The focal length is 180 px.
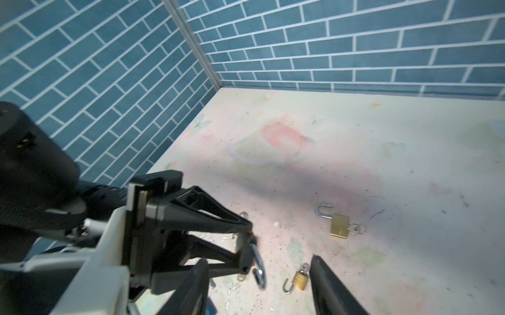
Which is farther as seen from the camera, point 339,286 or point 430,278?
point 430,278

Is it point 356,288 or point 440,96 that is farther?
point 440,96

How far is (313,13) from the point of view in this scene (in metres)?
0.438

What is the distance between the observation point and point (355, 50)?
447 mm

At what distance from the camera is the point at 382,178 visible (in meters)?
0.348

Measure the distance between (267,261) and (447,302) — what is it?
256 mm

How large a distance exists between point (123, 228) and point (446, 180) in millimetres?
464

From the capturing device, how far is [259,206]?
0.418m

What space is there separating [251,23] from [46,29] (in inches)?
21.76

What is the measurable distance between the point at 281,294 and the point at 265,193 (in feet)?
0.625

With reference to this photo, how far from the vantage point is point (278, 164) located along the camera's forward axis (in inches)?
18.34

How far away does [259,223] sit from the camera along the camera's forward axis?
0.396m

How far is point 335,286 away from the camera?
0.069 m

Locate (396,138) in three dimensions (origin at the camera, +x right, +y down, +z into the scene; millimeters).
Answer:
(298, -54, 382)

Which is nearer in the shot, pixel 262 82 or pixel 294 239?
pixel 294 239

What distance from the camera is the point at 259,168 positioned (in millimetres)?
483

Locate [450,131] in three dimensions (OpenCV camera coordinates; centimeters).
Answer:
(37.8, -6.2, 34.7)
